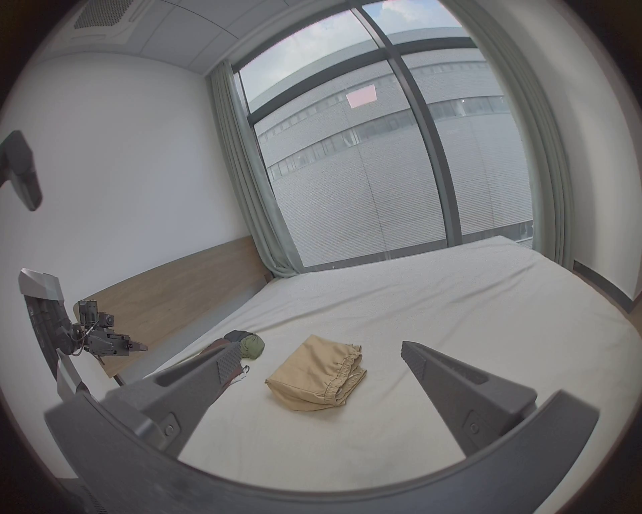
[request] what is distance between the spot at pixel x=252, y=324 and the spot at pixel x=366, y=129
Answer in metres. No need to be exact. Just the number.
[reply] 1.58
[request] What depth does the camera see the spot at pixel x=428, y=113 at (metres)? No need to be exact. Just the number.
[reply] 0.85
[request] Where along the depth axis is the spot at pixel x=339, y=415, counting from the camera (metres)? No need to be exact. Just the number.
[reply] 0.32
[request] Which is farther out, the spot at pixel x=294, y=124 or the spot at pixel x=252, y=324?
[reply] spot at pixel x=294, y=124
